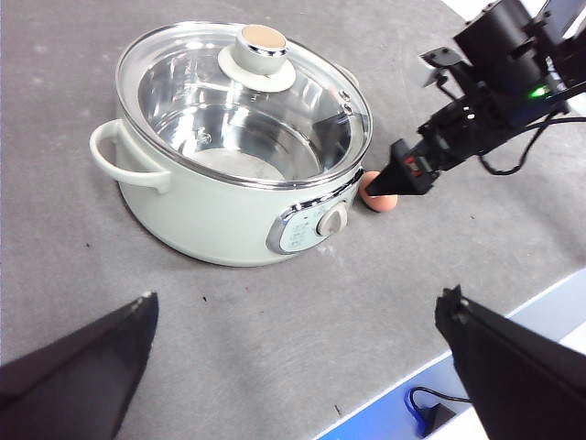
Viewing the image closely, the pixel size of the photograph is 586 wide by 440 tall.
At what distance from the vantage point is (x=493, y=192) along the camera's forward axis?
0.638m

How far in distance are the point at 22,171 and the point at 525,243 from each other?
24.81 inches

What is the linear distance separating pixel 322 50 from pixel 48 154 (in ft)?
1.668

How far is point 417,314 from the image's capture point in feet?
1.514

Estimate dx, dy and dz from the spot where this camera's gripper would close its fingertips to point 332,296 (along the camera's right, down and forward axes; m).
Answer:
(0.036, 0.055, 0.313)

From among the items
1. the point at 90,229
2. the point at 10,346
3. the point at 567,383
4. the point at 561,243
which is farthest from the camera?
the point at 561,243

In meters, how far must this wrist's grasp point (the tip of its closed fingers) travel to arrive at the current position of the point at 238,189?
0.204

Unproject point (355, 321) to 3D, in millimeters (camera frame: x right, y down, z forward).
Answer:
(59, 105, 435)

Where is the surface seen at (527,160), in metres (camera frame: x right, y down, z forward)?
(0.393, -0.103, 0.721)

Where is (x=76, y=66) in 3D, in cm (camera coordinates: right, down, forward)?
(-30.0, -20.7, 56.1)

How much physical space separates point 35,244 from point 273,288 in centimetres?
22.9

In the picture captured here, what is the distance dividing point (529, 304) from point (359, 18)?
0.678 meters

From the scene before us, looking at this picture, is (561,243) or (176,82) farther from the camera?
(561,243)

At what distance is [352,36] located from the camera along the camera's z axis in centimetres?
84.0

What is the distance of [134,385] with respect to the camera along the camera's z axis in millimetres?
115

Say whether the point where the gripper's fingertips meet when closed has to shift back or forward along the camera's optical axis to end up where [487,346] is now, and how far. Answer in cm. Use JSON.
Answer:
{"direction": "back", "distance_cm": 2.8}

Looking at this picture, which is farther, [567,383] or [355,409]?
[355,409]

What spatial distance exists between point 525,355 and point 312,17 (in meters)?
0.877

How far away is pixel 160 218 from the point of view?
37.8cm

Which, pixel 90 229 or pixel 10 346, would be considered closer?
pixel 10 346

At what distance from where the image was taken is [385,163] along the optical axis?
0.614 m

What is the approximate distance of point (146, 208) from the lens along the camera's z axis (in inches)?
14.97

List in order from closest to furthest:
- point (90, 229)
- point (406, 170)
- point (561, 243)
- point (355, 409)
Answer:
point (355, 409)
point (90, 229)
point (406, 170)
point (561, 243)

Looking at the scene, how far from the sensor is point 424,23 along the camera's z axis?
3.208 feet

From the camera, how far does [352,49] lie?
0.804 meters

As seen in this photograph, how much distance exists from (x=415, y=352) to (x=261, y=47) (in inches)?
13.00

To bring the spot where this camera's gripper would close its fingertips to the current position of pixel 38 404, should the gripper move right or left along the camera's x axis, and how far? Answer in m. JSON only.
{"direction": "left", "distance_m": 0.050}
